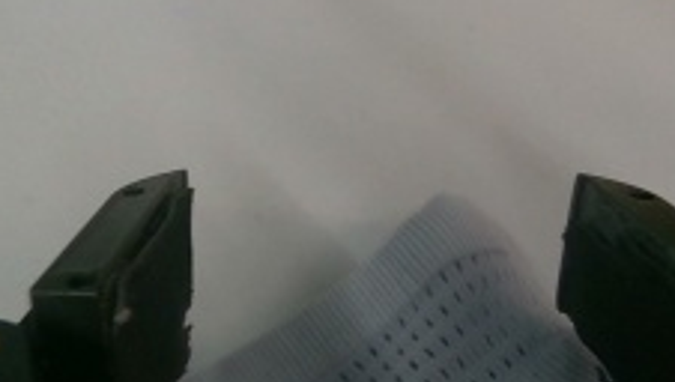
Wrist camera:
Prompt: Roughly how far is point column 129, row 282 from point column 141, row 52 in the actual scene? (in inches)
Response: Taking depth into account, point column 129, row 282 and point column 141, row 52 are 4.0 in apart.

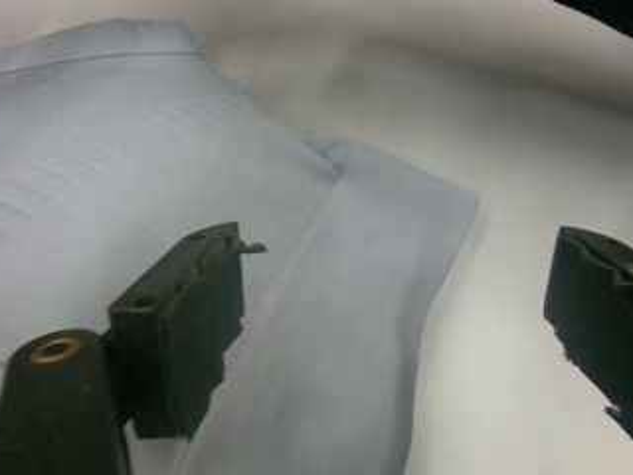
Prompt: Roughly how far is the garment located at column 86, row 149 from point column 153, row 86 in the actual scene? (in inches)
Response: Taking depth into account, the garment located at column 86, row 149 and point column 153, row 86 are 1.9 in apart.

